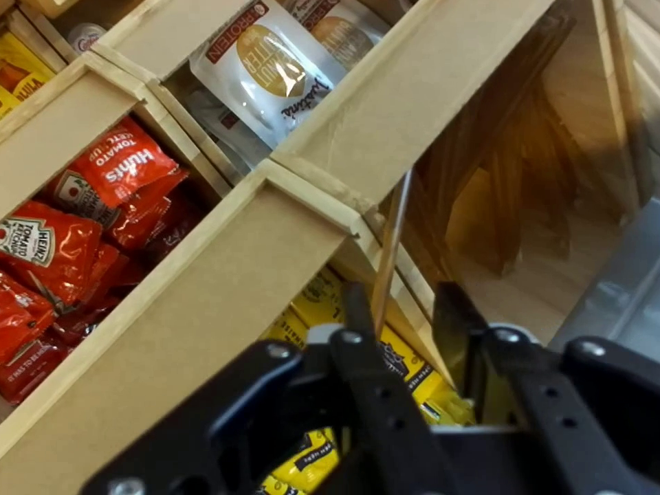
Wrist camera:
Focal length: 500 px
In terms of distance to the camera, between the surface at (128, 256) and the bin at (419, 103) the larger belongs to the surface at (128, 256).
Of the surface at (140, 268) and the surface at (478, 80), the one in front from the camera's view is the surface at (478, 80).
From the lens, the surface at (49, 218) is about 0.24 m away.
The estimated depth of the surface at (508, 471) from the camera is 0.09 m.
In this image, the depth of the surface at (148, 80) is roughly 0.23 m.
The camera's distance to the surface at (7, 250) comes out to 0.24 m.
